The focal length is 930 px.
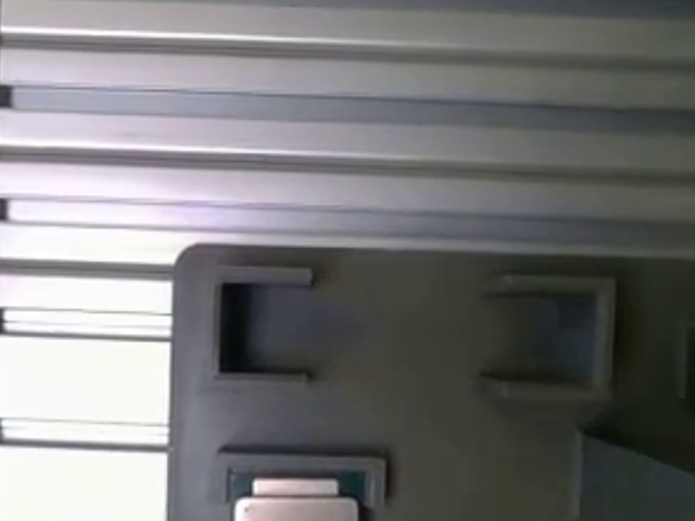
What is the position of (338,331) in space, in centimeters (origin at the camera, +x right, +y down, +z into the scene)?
(-0.4, 2.5, 32.5)

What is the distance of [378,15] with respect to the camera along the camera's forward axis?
340mm

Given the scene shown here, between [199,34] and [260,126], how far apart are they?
3.9 cm

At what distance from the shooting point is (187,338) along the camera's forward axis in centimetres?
32.2

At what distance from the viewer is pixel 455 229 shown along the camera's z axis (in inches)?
13.27

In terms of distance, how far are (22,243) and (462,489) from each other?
0.18m

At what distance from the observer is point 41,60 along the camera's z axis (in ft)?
1.08

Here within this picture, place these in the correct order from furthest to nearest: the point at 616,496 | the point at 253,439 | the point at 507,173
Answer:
the point at 507,173
the point at 253,439
the point at 616,496

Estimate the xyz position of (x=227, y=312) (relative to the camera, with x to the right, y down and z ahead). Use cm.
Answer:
(-4.0, 1.7, 30.5)

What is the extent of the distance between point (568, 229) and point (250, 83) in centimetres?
12.4

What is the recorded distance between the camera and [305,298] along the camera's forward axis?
325 mm

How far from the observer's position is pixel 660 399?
33.1cm

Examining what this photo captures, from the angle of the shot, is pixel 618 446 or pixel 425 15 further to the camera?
pixel 425 15

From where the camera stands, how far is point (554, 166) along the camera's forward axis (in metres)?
0.34

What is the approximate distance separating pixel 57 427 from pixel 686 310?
226mm

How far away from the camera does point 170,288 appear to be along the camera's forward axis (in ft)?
1.08

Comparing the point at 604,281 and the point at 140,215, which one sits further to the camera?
the point at 140,215

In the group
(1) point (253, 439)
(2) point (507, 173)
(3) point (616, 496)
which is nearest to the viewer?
(3) point (616, 496)

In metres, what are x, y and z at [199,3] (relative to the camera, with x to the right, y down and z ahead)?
(-0.053, -0.090, 0.336)

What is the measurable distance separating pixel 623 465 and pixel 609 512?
20 mm

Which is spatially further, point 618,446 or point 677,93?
point 677,93

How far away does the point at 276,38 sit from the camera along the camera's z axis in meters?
0.34

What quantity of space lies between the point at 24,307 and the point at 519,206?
18.0 cm
